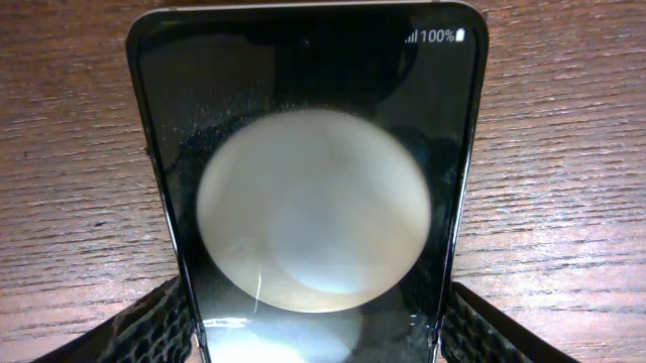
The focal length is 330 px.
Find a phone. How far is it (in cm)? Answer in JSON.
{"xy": [375, 62], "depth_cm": 6.8}
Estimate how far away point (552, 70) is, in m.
0.07
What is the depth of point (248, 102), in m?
0.07
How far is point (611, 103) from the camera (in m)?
0.08
